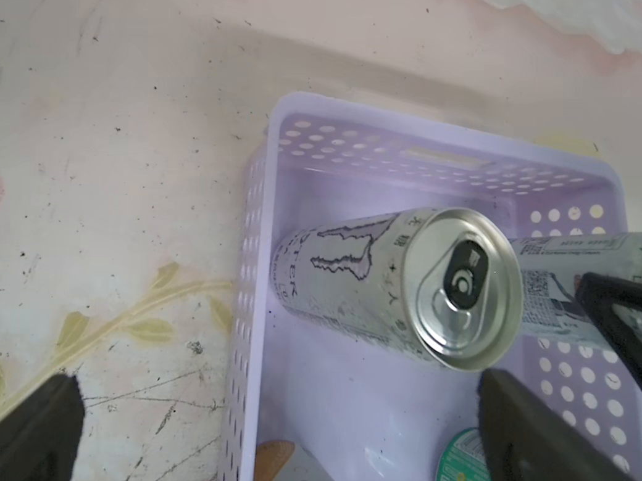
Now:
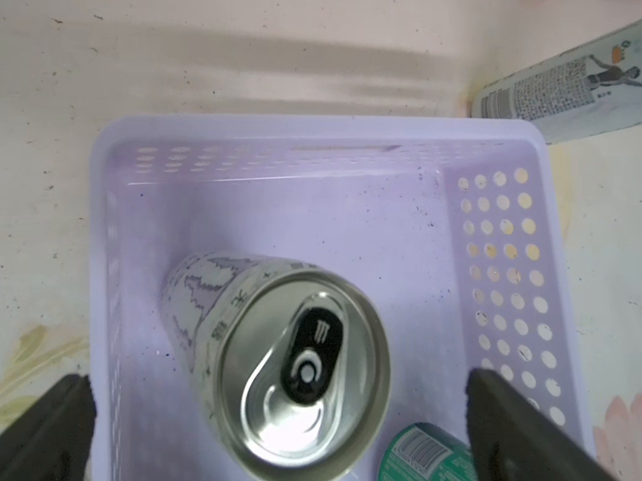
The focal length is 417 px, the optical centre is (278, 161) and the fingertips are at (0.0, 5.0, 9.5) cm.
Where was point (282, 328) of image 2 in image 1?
[446, 249]
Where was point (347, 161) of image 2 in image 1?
[440, 174]
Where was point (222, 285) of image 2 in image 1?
[387, 219]
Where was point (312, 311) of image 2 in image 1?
[467, 242]
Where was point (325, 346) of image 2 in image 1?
[476, 270]
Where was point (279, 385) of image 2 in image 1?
[442, 290]
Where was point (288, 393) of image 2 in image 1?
[449, 297]
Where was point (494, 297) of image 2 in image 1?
[561, 345]
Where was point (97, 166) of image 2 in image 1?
[275, 126]
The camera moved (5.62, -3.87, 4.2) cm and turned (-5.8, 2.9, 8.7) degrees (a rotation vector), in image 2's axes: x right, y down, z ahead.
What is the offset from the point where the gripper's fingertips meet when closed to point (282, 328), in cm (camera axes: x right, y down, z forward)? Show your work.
Match in image 1: (446, 249)
Lens distortion: small
Without the rotation = (446, 249) rotated by (5.8, -2.9, -8.7) degrees = (428, 181)
Shift in y = 181 - 328 = -147 px
Pixels from centre = 181 - 161 = 20 px
Depth = (focal length · move down - pixels from centre · move ahead) / shift = (417 · (-3.87) - 20 · 4.2) / (-147) = (-1613.79 - 84) / (-147) = -1697.79 / (-147) = 11.5 cm
Right of the camera ≈ 0.1 cm
Down from the camera ≈ 4.3 cm
From the fingertips = (right, down, depth) - fingertips = (0.1, 4.3, 11.5) - (0.0, 5.0, 9.5) = (0.1, -0.7, 2.0) cm
Would closing now pinch that exact spot? no
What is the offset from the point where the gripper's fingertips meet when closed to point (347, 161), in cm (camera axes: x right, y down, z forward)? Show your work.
Match in image 1: (440, 174)
Lens distortion: small
Without the rotation = (440, 174) rotated by (5.8, -2.9, -8.7) degrees = (414, 109)
Shift in x = 414 - 347 = 67 px
Pixels from centre = 414 - 278 = 136 px
Depth = (focal length · move right - pixels from centre · move ahead) / shift = (417 · 5.62 - 136 · 4.2) / 67 = (2343.54 - 571.2) / 67 = 1772.34 / 67 = 26.5 cm
Right of the camera = (x - centre x) · depth / focal length = (347 - 278) · 26.5 / 417 = 4.4 cm
Down from the camera = (y - centre y) · depth / focal length = (161 - 161) · 26.5 / 417 = 0.0 cm
From the fingertips = (right, down, depth) - fingertips = (4.4, 0.0, 26.5) - (0.0, 5.0, 9.5) = (4.4, -5.0, 17.0) cm
Would closing now pinch that exact spot? no
